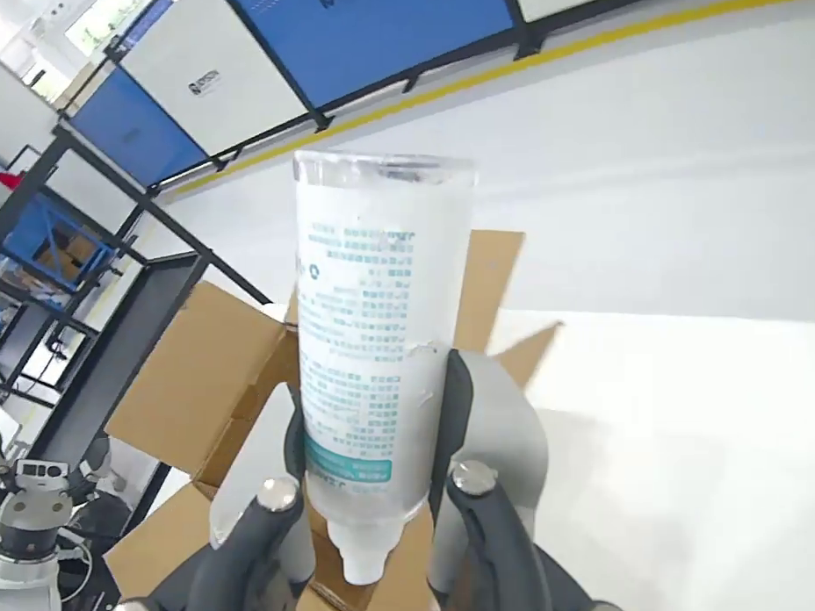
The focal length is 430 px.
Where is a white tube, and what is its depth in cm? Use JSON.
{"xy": [382, 224], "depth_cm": 8.1}
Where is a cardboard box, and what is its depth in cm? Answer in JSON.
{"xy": [191, 407], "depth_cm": 53.1}
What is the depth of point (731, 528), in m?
0.345
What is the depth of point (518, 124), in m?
1.801
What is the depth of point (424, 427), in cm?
10.5
